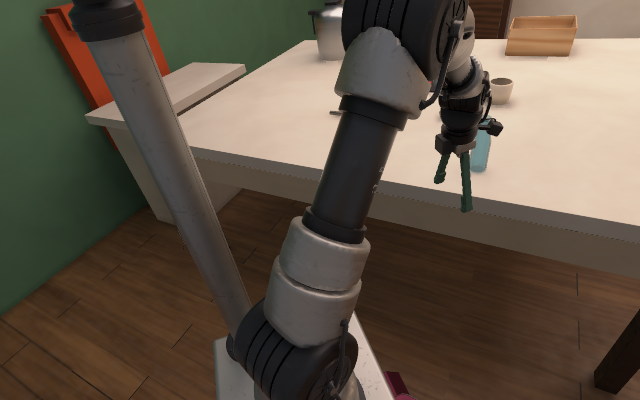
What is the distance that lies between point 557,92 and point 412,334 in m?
1.090

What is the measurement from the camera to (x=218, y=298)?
541 mm

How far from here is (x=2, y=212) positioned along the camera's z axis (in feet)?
5.689

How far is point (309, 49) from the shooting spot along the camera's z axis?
2208mm

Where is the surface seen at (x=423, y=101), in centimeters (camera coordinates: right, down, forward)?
(10.2, -9.7, 34.6)

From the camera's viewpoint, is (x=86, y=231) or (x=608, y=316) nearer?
(x=608, y=316)

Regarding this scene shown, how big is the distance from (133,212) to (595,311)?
8.499 feet

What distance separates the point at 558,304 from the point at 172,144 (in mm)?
1654

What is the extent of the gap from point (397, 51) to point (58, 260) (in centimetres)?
235.8

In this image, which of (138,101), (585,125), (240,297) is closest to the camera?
(138,101)

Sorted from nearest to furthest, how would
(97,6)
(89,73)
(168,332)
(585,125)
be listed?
(97,6) < (585,125) < (168,332) < (89,73)

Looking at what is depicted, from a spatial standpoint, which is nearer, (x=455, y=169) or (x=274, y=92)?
(x=455, y=169)

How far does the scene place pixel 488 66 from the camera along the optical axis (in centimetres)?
159.3

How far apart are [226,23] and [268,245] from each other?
1.890 m

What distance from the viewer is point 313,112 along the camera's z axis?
145.5 centimetres

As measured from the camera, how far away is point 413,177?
101.1 centimetres

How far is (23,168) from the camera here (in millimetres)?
1775

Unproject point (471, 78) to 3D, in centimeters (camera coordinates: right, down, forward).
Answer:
(24.0, -19.2, 55.2)

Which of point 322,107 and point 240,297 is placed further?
point 322,107

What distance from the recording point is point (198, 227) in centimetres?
45.2

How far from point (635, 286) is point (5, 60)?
2.984 m

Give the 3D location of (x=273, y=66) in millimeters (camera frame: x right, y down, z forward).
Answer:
(-270, -775, 2029)

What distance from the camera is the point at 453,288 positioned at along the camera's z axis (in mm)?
1585
